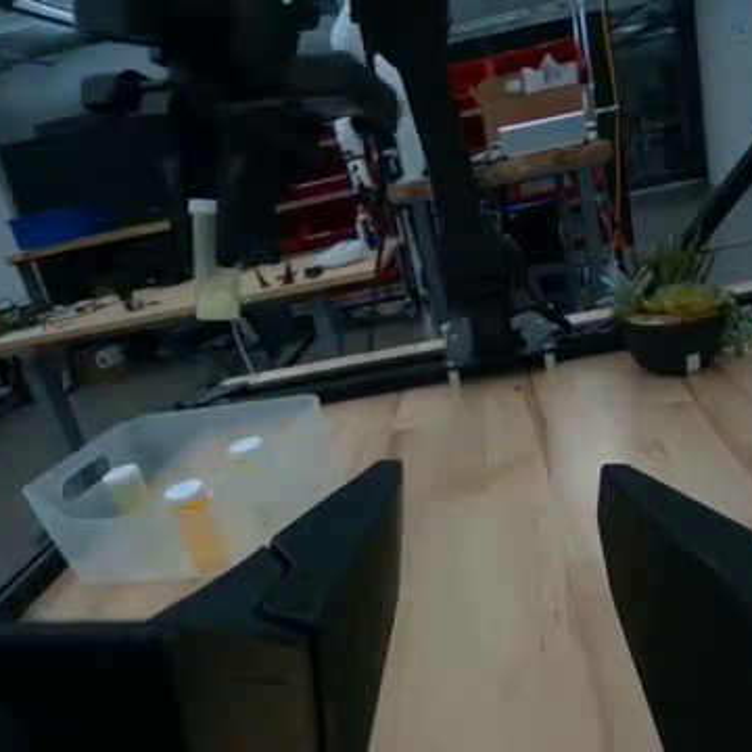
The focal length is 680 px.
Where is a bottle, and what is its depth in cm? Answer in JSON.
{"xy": [218, 280], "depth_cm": 36.4}
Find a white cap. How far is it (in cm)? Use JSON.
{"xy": [184, 491], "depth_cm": 46.5}
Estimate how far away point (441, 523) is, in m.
0.486
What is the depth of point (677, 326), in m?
0.634
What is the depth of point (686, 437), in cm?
53.6
